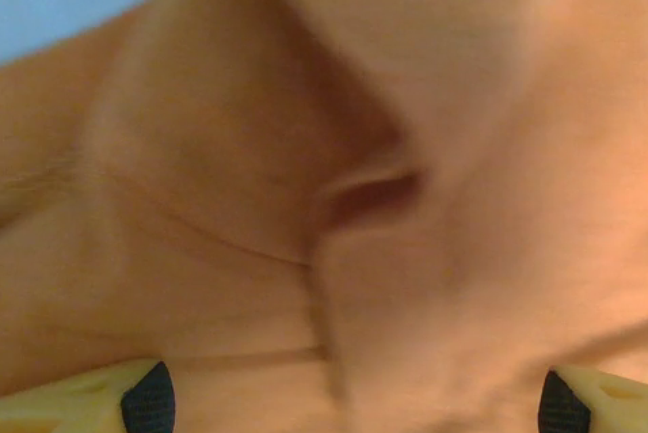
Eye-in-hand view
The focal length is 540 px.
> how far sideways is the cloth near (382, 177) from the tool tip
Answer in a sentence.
It comes to 0.5cm right.
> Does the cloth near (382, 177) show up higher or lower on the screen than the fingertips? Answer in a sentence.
The cloth near (382, 177) is higher in the picture.
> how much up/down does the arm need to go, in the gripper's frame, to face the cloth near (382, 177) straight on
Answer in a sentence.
Moving 2.6cm up aligns it.
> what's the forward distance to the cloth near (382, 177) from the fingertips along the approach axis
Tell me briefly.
3.3cm ahead.
